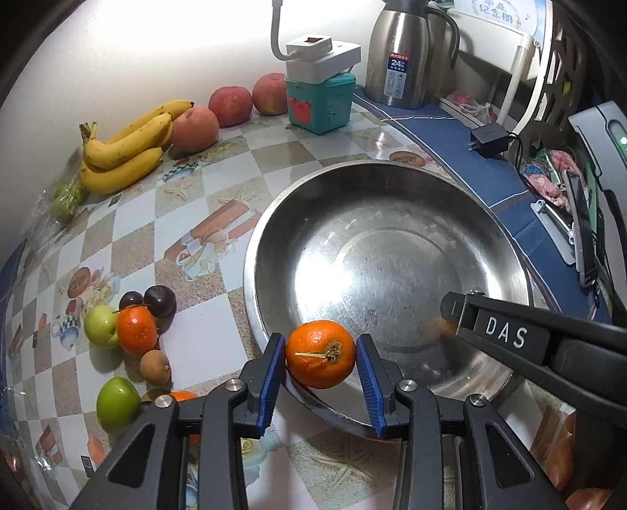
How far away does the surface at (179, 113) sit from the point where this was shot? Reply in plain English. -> Along the camera's viewing axis, the surface at (179, 113) is 259 mm out.
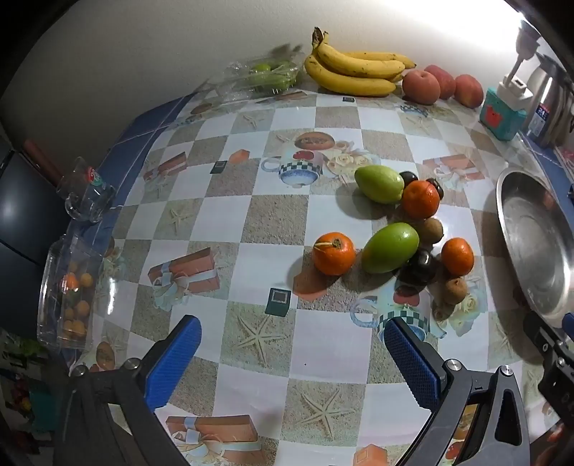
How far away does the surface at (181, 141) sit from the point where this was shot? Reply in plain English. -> Along the camera's viewing axis, the surface at (181, 141) is 322 mm out.
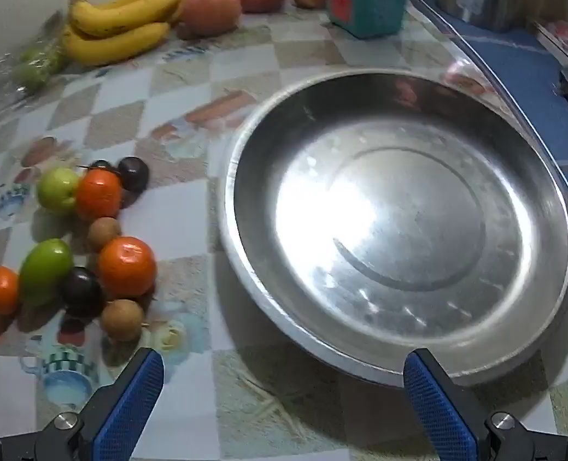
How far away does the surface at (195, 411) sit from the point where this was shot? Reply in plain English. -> Along the camera's viewing axis, the surface at (195, 411) is 156 mm out.
